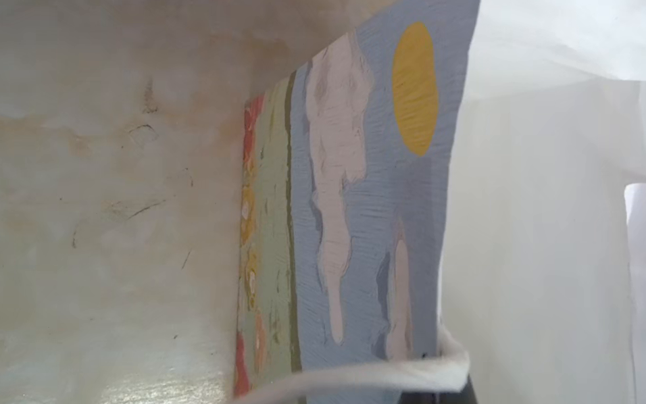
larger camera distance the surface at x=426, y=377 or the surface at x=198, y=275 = surface at x=198, y=275
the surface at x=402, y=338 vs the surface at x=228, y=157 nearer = surface at x=402, y=338
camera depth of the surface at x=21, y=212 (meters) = 0.302
